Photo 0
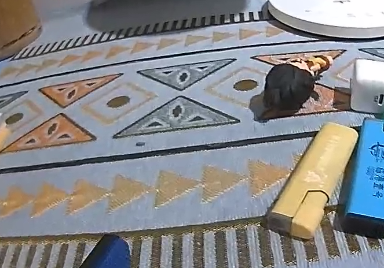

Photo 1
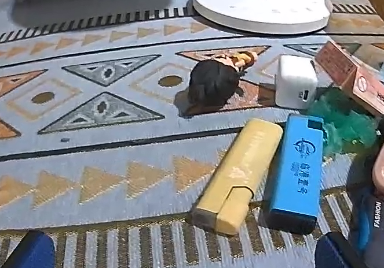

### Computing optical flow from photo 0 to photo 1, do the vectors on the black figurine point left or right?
left

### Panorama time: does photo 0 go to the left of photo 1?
yes

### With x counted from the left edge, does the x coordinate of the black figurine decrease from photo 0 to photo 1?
yes

